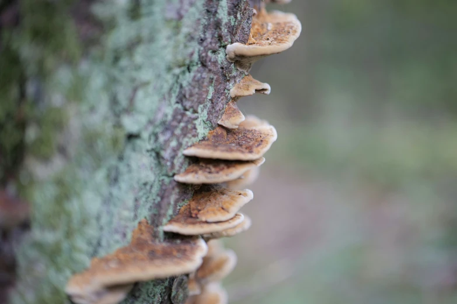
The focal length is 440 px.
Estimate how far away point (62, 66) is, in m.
0.142
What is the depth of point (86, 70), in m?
0.144
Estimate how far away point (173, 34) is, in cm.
15.5
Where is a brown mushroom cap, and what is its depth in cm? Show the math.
Location: (139, 262)
Endpoints: (67, 282), (205, 244)
Span in pixels = √((205 − 67)² + (282 − 244)²) = 143 px
Physical span ≈ 4.8 cm
Depth = focal length × physical span / span in pixels = 440 × 4.8 / 143 = 14.8 cm
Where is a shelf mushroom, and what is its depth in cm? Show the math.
Location: (234, 144)
Endpoints: (183, 152), (276, 137)
Span in pixels = √((276 − 183)² + (152 − 137)²) = 94 px
Physical span ≈ 3.7 cm
Depth = focal length × physical span / span in pixels = 440 × 3.7 / 94 = 17.3 cm
